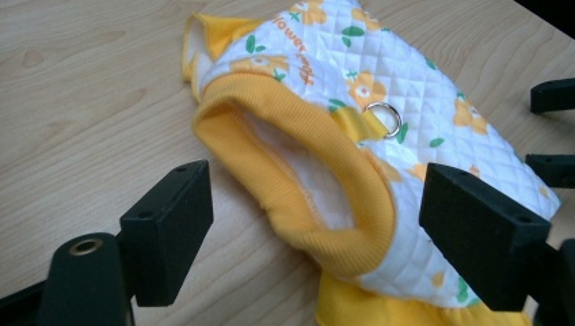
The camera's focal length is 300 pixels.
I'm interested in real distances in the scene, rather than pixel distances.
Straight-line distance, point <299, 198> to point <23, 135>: 0.155 meters.
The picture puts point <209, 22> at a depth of 0.201 meters.
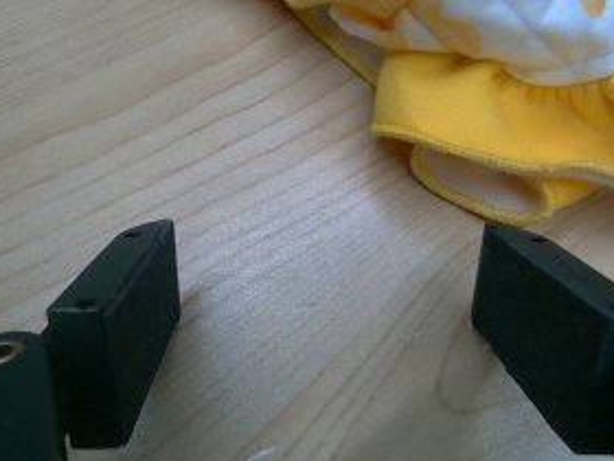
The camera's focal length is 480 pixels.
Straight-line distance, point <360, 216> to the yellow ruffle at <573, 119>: 0.056 meters.
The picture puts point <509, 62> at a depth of 0.113 meters.
